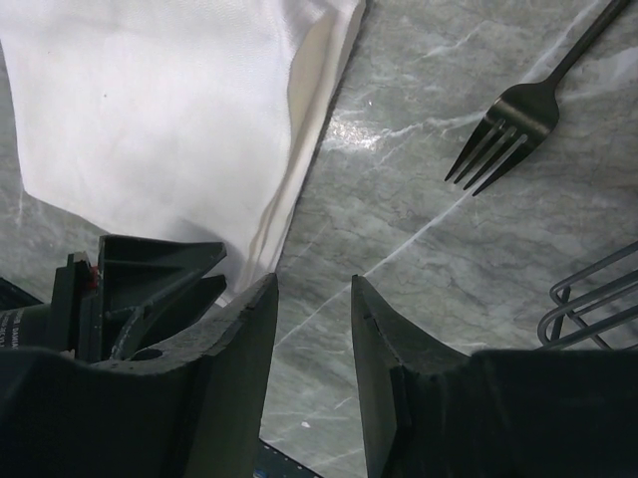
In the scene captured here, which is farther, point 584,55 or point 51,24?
point 51,24

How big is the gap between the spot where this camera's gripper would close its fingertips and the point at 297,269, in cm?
13.8

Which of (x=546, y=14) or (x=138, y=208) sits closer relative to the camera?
(x=546, y=14)

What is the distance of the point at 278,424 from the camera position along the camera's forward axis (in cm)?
39.8

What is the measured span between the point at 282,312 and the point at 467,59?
0.220 metres

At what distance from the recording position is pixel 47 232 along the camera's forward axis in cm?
40.4

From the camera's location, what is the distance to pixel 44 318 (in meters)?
0.218

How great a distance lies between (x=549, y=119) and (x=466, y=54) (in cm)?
4.9

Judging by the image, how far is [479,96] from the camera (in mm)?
186

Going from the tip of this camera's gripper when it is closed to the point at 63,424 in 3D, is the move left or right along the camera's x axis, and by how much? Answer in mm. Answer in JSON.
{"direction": "left", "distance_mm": 20}

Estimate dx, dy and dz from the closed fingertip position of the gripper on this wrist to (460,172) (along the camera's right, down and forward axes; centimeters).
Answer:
(7.6, -5.2, 5.7)

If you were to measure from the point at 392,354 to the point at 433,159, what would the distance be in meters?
0.154

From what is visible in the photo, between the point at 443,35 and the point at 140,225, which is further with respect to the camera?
the point at 140,225

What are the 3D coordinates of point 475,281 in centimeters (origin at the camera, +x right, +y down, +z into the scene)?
(8.8, 2.7, 23.3)

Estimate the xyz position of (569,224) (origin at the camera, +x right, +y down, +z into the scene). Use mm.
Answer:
(123, -6, 197)

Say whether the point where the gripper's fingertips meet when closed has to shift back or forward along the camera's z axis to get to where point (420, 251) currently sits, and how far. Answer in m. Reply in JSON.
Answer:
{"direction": "forward", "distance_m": 0.089}

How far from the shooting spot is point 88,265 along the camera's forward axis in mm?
250

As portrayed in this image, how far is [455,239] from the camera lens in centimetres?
22.6

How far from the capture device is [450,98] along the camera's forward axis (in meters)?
0.192

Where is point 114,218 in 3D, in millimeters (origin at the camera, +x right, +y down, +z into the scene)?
(-187, -16, 342)

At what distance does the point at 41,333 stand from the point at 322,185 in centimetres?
17.8

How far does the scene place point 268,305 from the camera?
130 millimetres

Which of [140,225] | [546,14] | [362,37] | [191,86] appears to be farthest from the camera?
[140,225]

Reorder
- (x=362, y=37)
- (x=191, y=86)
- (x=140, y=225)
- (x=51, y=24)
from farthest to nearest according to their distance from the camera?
1. (x=140, y=225)
2. (x=51, y=24)
3. (x=191, y=86)
4. (x=362, y=37)

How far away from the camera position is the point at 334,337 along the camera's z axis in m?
0.304

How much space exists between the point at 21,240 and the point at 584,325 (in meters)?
0.532

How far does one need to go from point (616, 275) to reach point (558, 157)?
7.0cm
